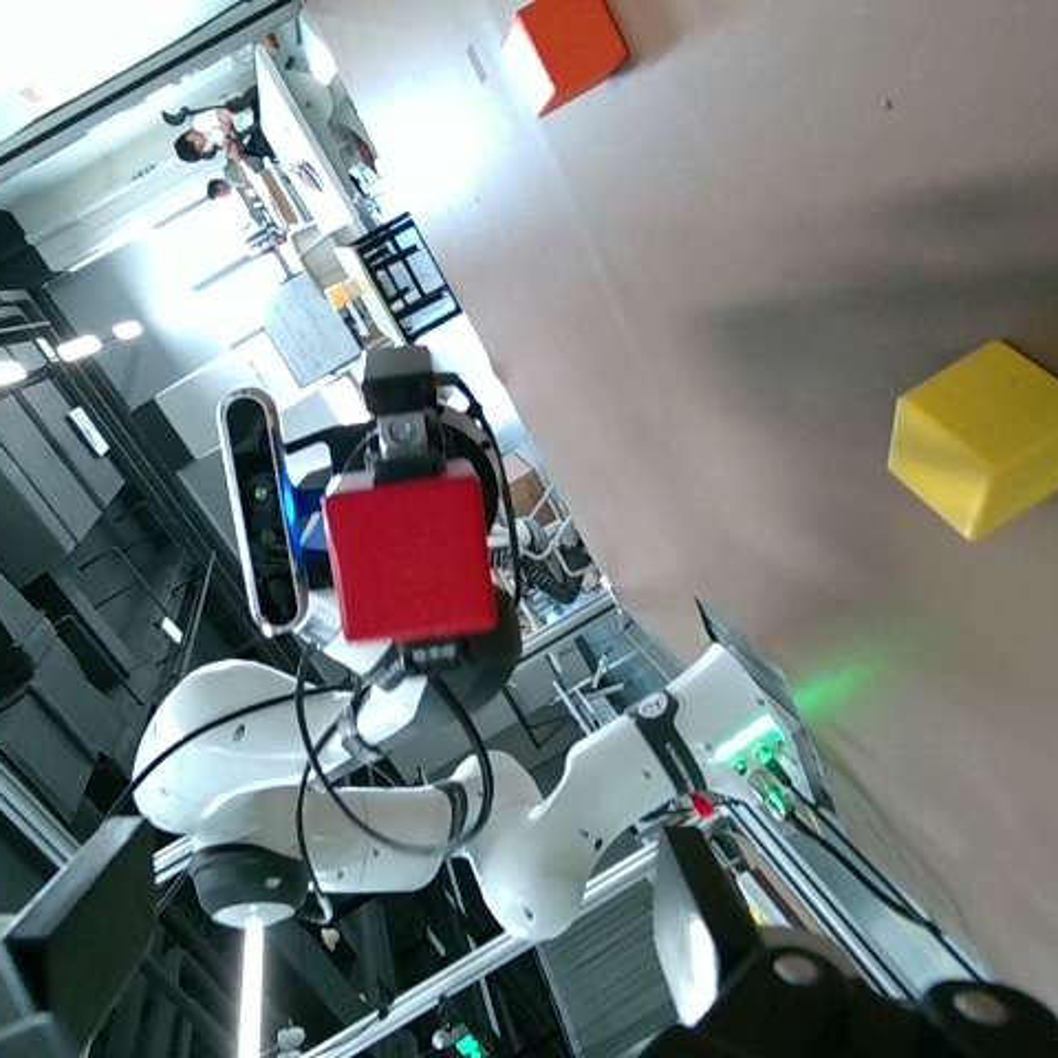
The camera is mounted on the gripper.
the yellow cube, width Approximately 2.7 inches
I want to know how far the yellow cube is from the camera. Approximately 12.3 inches
